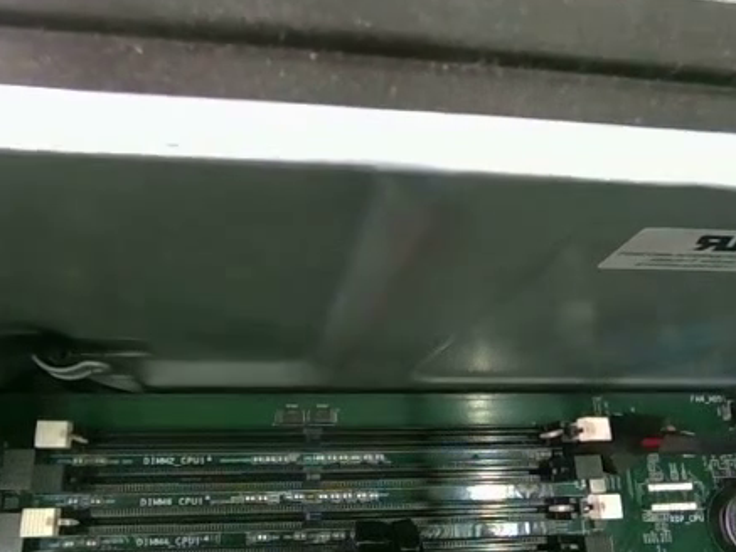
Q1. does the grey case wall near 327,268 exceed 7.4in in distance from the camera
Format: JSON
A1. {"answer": false}

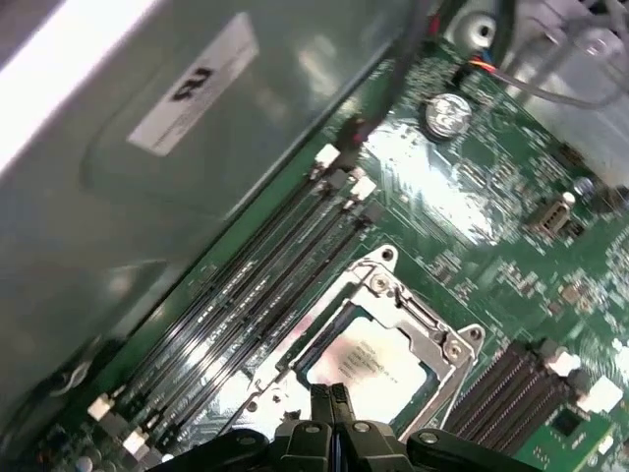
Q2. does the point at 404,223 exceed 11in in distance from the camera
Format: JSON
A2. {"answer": false}

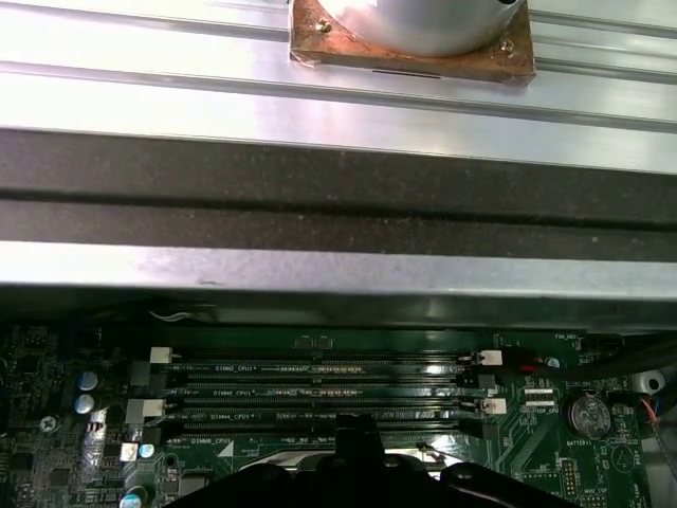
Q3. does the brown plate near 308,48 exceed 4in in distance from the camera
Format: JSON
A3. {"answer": true}

